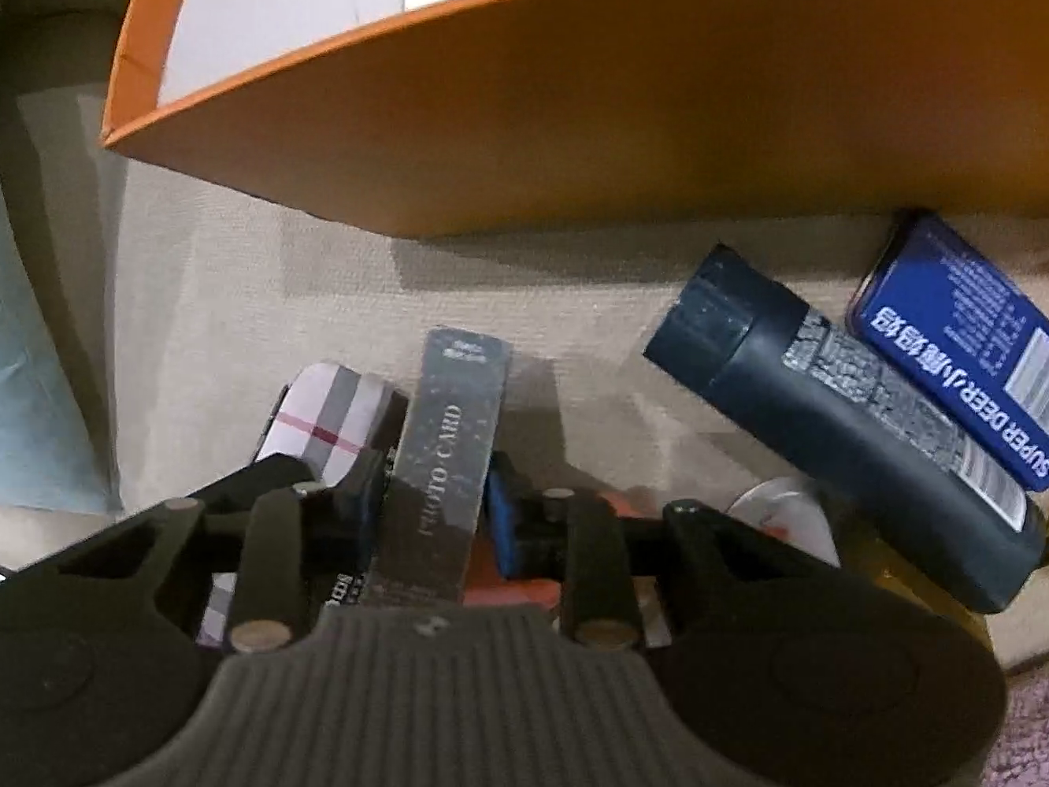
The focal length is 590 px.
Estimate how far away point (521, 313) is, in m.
0.20
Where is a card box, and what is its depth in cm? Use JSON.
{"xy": [442, 465], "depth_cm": 12.0}
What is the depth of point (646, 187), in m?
0.15
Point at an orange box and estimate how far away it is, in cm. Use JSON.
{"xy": [604, 109], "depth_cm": 10.6}
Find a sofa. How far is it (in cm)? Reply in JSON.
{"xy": [257, 282], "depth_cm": 27.0}
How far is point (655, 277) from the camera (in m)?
0.18
